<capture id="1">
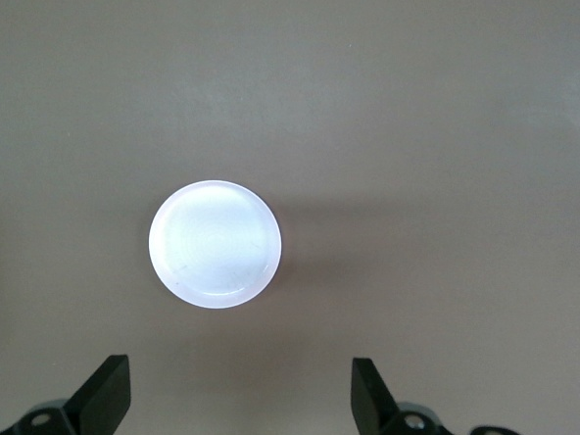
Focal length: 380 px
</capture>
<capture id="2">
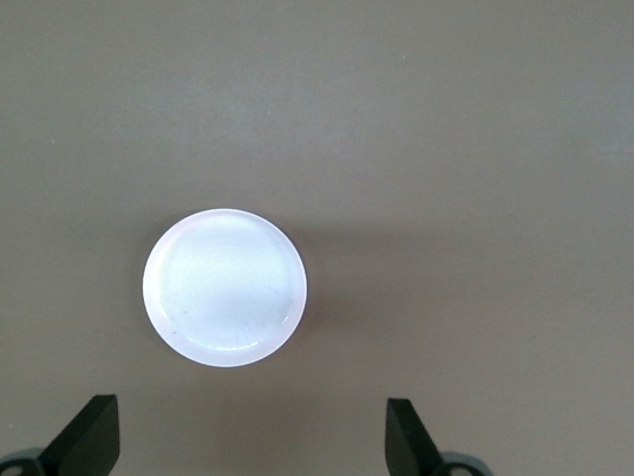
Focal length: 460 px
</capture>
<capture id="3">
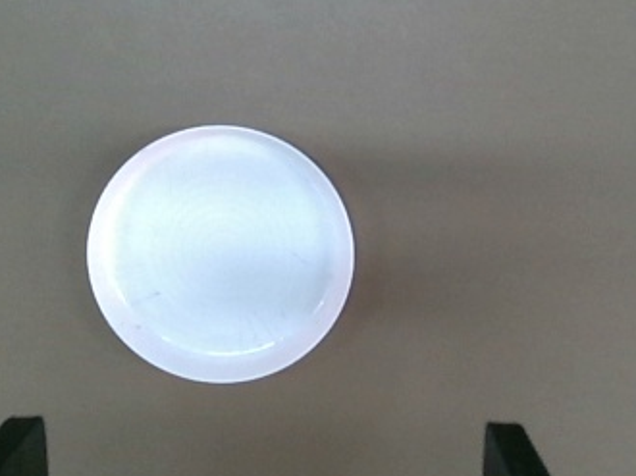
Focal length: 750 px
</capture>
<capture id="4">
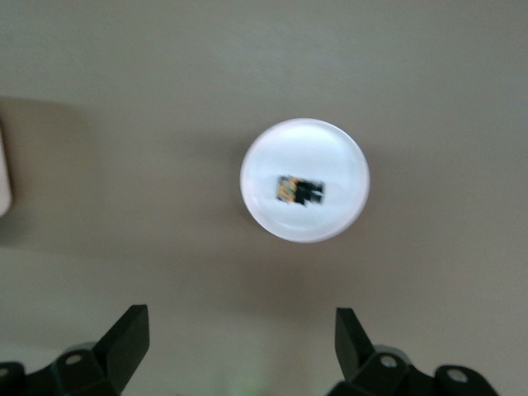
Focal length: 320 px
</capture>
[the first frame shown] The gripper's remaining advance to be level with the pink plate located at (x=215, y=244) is 38.2 centimetres.
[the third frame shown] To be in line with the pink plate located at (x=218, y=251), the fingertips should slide 5.8 centimetres to the left.
